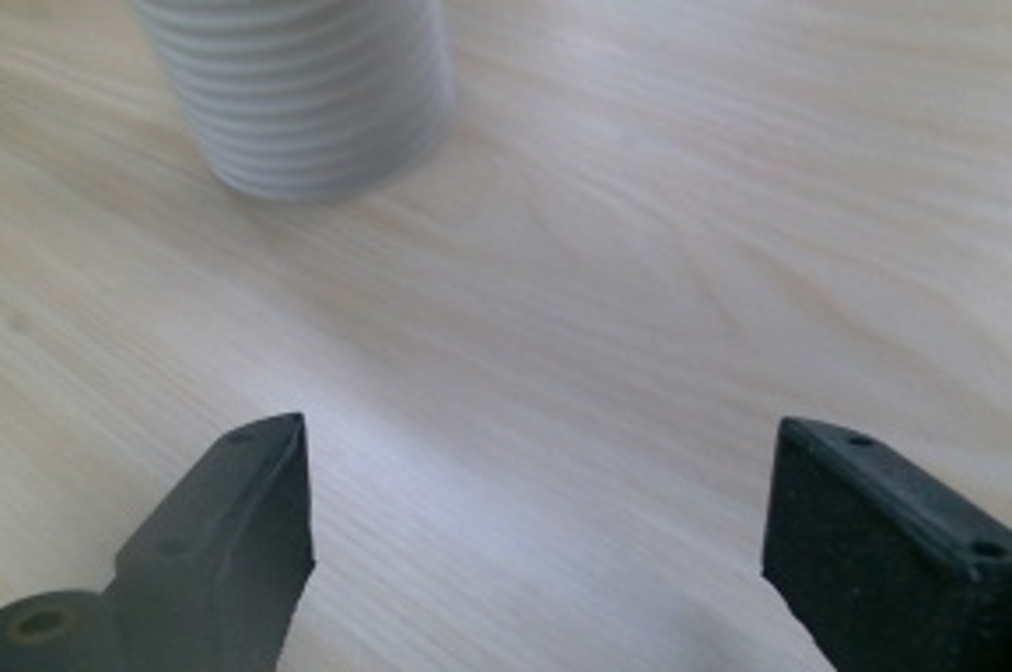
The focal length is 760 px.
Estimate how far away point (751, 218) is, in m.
0.176
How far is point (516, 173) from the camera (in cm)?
19.4
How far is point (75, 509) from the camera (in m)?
0.158
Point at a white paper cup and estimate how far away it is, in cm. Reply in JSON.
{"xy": [309, 78], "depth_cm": 16.7}
